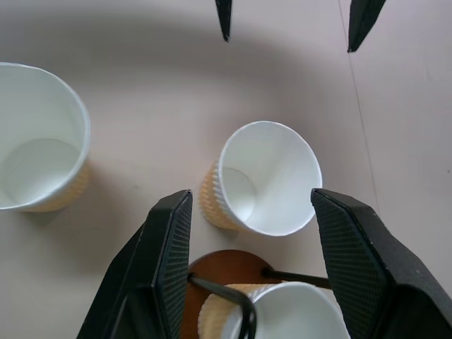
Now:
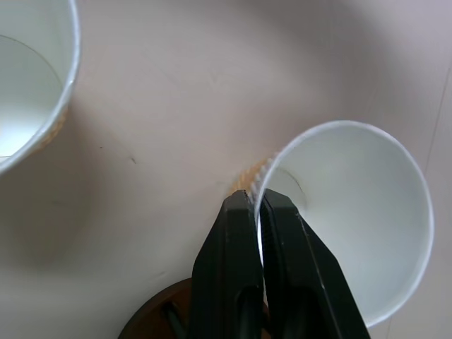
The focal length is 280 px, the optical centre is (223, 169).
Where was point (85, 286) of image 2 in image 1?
hidden
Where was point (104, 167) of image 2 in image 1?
[120, 197]
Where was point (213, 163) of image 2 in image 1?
[191, 174]
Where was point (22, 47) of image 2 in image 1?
[53, 142]
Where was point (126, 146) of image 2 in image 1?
[129, 180]
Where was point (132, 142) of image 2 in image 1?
[132, 176]
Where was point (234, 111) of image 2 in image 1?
[194, 136]
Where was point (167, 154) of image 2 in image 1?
[157, 177]
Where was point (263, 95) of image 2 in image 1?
[211, 119]
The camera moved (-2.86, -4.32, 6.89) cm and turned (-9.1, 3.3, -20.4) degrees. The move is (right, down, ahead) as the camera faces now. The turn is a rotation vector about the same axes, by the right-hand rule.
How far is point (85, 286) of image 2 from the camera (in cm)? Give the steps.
Same point in image 1: hidden, so can't triangulate
Estimated depth ≈ 14.5 cm
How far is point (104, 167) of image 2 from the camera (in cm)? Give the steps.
Same point in image 1: (120, 197)
Lens distortion: small
With the camera's turn undone = (120, 197) rotated by (9.1, -3.3, 20.4) degrees = (105, 112)
Shift in y = 112 − 167 = -55 px
Pixels from centre = 112 − 169 = -57 px
Depth = (focal length × move down − pixels from centre × move ahead) / shift = (280 × (-4.32) − (-57) × 6.89) / (-55) = (-1209.6 − (-392.73)) / (-55) = -816.87 / (-55) = 14.9 cm
